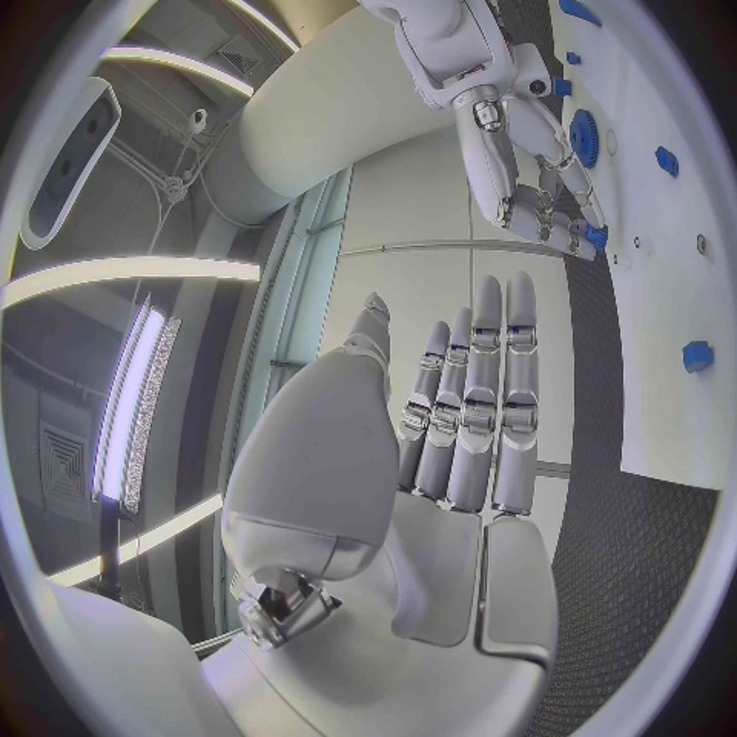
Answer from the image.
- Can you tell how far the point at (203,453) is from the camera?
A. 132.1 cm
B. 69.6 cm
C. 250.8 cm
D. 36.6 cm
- A
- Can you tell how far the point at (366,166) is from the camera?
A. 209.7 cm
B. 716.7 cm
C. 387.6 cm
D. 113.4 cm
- D
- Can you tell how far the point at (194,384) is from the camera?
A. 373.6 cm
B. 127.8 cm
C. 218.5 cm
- B
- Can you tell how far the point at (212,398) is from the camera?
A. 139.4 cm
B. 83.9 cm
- A
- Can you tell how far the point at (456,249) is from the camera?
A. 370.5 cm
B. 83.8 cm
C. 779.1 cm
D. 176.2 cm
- B
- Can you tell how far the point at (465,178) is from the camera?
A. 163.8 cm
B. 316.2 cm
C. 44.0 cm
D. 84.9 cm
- D
